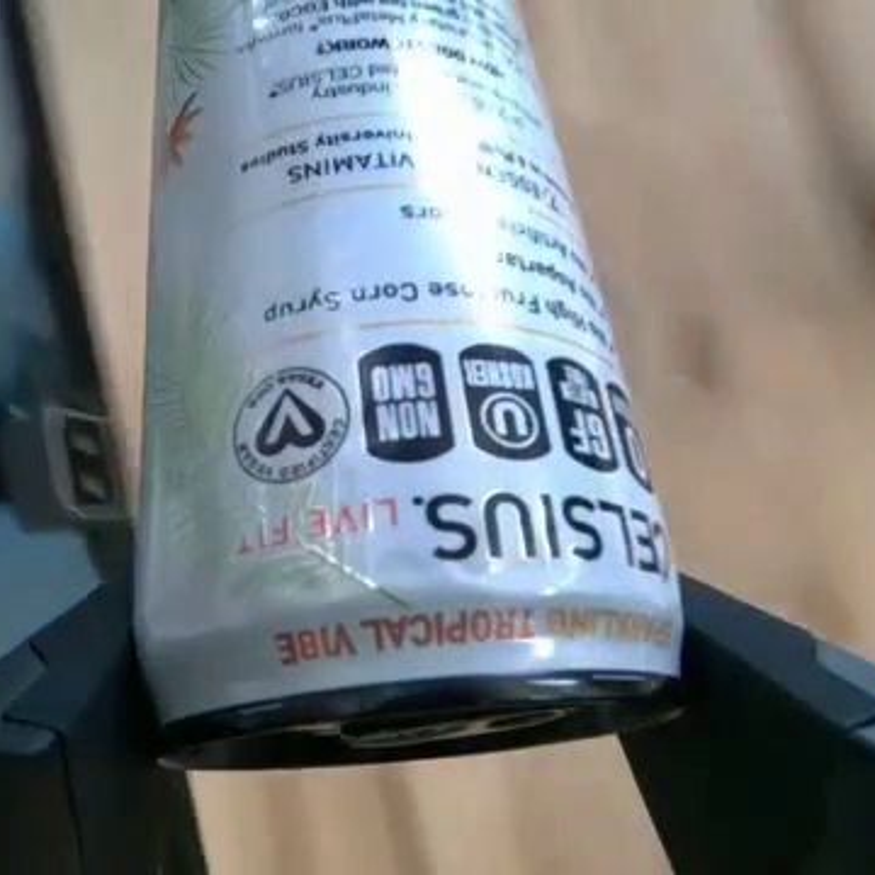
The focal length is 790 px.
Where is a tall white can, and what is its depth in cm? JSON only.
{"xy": [409, 606], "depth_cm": 6.6}
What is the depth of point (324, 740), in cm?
7.7
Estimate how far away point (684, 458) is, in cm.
32.0
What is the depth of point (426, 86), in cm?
8.7
